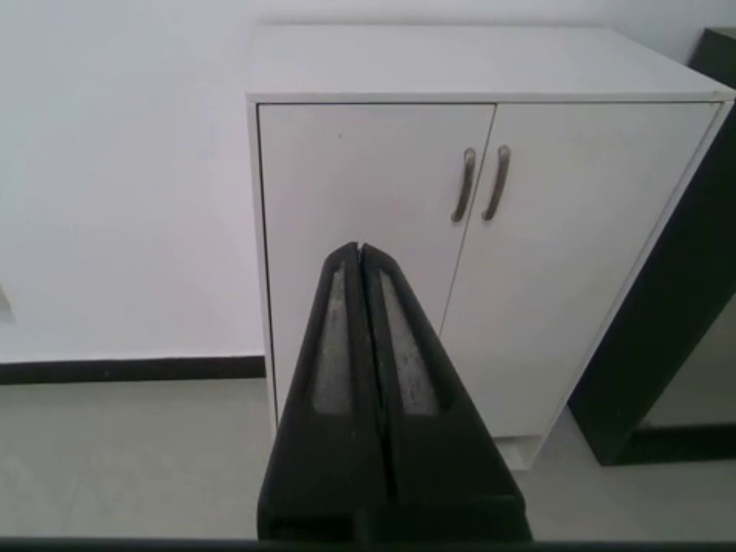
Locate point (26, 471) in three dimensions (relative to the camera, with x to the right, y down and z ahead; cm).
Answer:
(-69.3, 39.7, 95.1)

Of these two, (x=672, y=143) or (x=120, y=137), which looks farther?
(x=120, y=137)

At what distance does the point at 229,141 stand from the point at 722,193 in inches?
29.44

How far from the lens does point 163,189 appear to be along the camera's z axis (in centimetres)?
84.6

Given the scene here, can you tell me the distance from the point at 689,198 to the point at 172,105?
2.696 feet

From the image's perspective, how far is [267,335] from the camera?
27.19 inches

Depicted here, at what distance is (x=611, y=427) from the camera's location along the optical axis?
1.047 m

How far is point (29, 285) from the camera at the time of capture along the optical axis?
0.932 meters

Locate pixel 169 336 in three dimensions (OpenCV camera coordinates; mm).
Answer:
(-436, 132, 1064)

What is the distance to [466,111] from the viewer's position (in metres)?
0.544

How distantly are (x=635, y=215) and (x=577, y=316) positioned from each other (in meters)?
0.178

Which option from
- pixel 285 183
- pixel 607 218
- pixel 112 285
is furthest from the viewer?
pixel 112 285

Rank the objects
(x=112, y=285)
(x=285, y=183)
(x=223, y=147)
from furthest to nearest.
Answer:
1. (x=112, y=285)
2. (x=223, y=147)
3. (x=285, y=183)

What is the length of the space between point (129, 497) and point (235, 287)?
1.509 feet

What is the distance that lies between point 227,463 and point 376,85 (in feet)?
2.683

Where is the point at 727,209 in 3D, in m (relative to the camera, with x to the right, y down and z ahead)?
(0.513, -0.096, 0.778)

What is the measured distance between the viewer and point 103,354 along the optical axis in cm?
106.9

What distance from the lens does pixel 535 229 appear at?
665mm

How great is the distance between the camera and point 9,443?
38.81 inches

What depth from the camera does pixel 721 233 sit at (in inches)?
30.94

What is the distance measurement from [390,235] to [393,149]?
0.114 m

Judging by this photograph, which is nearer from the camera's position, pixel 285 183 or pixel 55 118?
pixel 285 183

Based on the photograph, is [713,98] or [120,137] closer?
[713,98]
